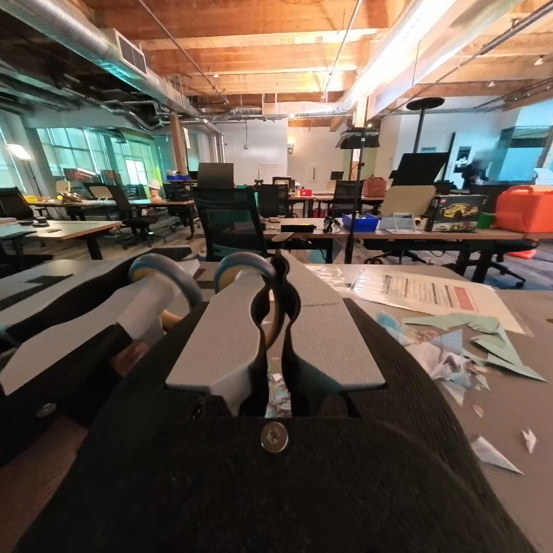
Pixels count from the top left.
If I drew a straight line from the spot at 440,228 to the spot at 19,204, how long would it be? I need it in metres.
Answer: About 6.319 metres apart.
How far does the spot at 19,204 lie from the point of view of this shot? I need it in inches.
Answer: About 161.7 inches from the camera.
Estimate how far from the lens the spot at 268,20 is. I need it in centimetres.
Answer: I'd estimate 343.4 centimetres.
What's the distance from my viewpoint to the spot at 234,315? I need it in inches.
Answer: Close to 3.5 inches.
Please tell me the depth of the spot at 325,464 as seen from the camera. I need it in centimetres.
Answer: 4.6 centimetres, roughly.
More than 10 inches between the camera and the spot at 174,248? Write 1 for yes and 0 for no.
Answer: 0
